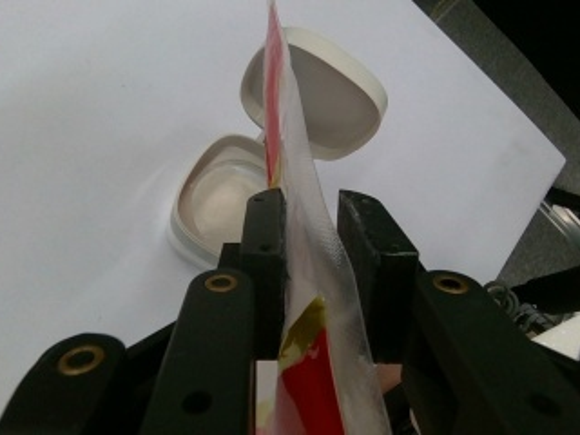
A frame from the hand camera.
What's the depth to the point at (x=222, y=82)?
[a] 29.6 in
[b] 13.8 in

b

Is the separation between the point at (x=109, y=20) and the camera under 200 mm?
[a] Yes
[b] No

b

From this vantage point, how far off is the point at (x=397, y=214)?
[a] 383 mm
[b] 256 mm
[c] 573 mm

a

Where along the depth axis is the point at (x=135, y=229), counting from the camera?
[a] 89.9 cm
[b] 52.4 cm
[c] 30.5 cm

c

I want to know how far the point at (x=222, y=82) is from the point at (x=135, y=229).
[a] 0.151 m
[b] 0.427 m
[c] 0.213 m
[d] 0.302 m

a

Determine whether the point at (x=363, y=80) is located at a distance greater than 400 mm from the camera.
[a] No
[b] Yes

a

